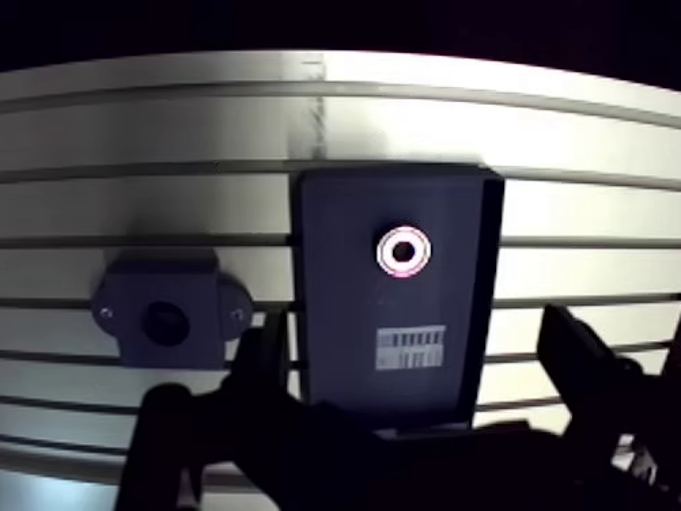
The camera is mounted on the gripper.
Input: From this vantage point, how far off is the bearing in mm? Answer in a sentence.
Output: Looking through the camera, the bearing is about 341 millimetres away.
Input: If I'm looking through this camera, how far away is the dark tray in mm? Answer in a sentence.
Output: The depth of the dark tray is 362 millimetres.
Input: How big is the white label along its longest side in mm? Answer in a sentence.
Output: The maximum extent of the white label is roughly 51 millimetres.
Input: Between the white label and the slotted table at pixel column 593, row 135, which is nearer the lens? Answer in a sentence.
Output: Comparing the slotted table and the white label, the smaller distance from the camera belongs to the slotted table.
